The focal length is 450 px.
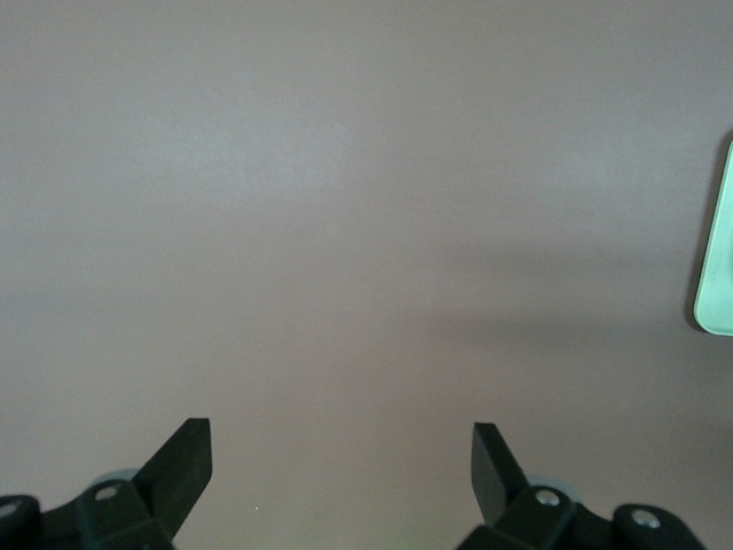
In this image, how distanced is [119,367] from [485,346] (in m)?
0.515

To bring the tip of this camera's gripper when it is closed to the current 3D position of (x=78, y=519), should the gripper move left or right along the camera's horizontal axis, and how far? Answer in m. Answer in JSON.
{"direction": "left", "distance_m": 0.055}

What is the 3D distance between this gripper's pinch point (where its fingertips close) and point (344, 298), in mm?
435

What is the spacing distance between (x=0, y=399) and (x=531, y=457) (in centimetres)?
77.4

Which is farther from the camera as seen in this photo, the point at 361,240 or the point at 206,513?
the point at 206,513

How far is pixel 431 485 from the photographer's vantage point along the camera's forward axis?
0.636 m

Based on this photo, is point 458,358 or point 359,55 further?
point 458,358

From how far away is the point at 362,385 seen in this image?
24.27 inches

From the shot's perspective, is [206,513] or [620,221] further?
[206,513]

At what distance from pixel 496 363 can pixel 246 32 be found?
534 mm

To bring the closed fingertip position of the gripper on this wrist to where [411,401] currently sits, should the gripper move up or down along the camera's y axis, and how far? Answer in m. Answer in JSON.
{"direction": "down", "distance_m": 0.107}

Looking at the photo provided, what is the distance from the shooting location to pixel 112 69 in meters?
0.560

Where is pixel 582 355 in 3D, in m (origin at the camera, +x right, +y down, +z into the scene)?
(0.286, 0.102, 0.595)

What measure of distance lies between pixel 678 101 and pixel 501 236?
0.871 ft

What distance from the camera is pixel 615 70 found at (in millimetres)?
534

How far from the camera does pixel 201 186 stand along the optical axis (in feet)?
1.904

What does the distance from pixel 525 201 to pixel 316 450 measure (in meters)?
0.448

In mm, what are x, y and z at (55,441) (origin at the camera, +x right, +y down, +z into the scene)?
(-467, 240, 653)

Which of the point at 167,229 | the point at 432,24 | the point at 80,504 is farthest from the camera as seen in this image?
the point at 167,229

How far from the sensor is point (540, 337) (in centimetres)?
59.4

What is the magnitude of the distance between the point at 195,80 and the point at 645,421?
2.461 ft

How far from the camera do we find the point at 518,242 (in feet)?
1.884

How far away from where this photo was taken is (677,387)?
1.957 ft

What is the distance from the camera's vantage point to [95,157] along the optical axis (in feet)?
1.903

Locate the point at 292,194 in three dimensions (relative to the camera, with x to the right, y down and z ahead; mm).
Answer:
(-101, -111, 577)

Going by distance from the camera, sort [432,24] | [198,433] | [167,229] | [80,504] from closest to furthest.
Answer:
[80,504] → [198,433] → [432,24] → [167,229]

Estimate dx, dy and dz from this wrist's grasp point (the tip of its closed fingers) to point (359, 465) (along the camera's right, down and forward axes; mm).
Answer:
(-6, 205, 473)
